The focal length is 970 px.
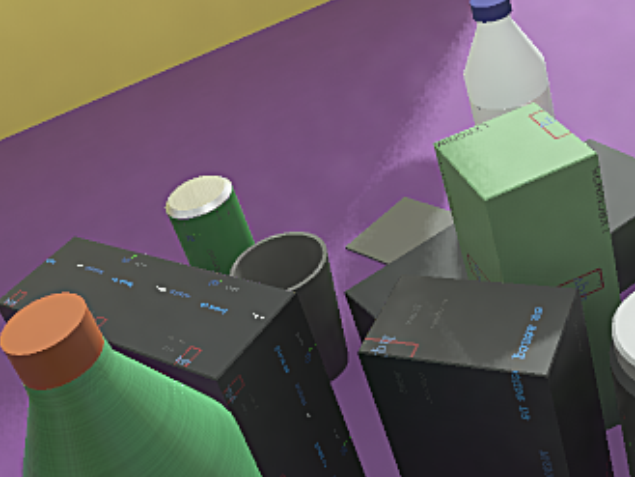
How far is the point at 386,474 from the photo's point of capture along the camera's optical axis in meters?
0.643

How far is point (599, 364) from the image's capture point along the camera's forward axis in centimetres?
58.8

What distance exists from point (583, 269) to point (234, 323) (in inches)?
8.16

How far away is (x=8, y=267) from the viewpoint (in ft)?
3.262

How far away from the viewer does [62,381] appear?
1.063 ft

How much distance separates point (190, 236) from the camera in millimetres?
727

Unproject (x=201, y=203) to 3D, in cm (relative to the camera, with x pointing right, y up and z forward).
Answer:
(-8.5, 2.6, 71.8)

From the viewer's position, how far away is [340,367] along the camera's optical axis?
72.7 cm

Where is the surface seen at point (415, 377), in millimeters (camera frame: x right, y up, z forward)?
(50, -70, 495)

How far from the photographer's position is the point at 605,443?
55.2 centimetres

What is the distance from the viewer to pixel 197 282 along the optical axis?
50.2cm
